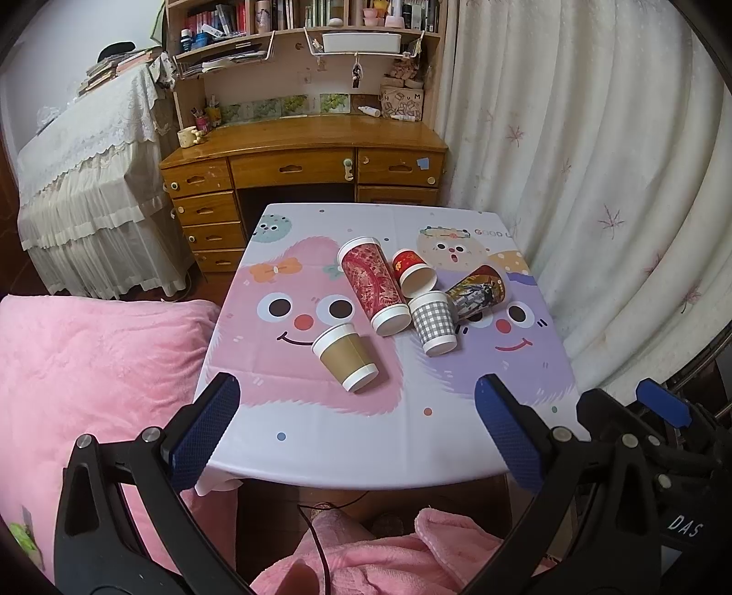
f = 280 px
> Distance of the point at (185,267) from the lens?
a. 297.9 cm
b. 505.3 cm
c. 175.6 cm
c.
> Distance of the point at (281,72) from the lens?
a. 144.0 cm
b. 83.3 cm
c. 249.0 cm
a.
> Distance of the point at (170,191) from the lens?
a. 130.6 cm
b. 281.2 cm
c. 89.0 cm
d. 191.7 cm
a.
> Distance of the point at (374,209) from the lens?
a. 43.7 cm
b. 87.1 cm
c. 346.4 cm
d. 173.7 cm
b.
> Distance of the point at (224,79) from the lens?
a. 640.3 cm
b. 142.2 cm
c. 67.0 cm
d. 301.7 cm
b.
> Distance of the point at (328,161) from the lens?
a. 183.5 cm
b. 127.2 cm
b.
